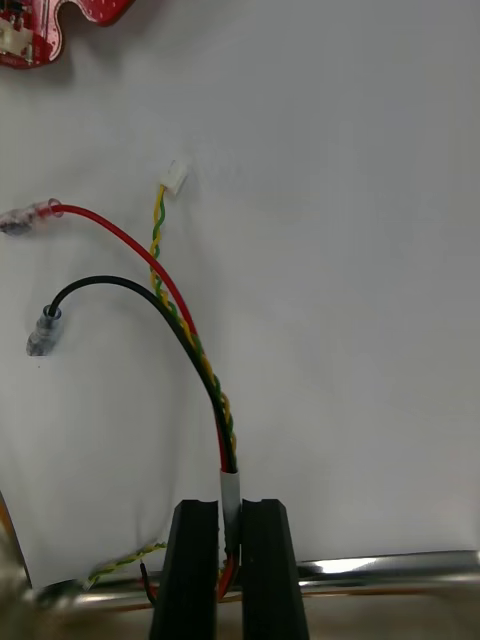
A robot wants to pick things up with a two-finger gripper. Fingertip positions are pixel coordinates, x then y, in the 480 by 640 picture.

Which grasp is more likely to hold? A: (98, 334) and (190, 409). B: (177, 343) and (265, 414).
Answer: B

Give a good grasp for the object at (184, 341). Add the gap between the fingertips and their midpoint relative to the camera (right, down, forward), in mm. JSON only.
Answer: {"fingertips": [[170, 375], [263, 379]], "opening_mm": 30, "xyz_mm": [-4, 18, 126]}

